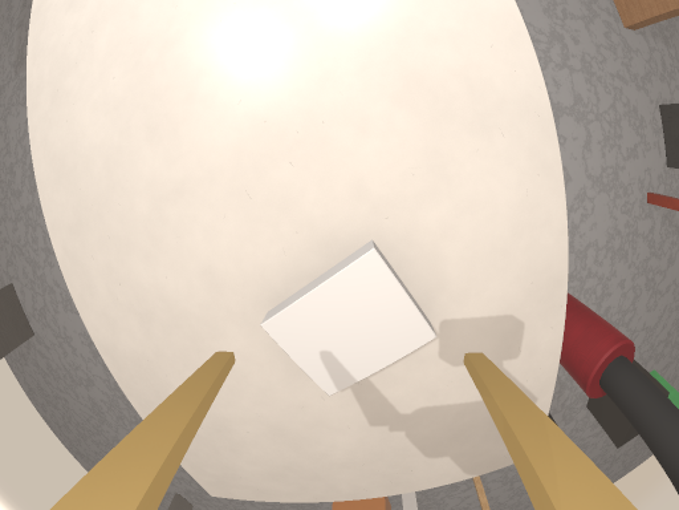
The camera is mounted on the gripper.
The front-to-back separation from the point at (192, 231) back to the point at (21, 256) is 107.7cm.
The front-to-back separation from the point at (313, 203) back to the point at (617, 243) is 86.9cm.
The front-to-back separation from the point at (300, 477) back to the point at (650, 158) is 60.6cm.
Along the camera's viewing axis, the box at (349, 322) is 21.8cm out.
